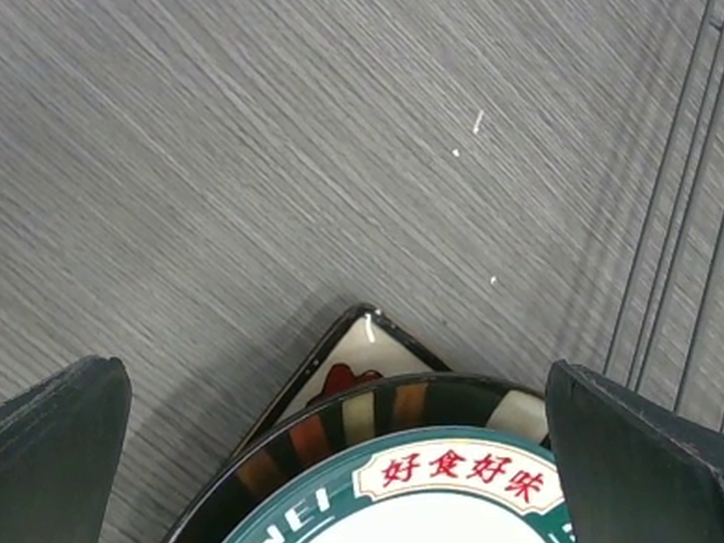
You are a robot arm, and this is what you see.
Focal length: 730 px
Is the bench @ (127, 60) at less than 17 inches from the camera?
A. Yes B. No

A

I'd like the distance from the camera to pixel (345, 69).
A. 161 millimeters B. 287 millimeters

B

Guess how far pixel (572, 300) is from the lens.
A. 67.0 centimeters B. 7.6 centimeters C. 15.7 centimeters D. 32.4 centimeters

D

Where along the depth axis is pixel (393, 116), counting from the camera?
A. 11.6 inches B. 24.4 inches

A

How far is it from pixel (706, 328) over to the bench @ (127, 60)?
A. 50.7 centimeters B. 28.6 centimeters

B

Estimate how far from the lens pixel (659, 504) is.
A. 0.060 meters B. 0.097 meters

B

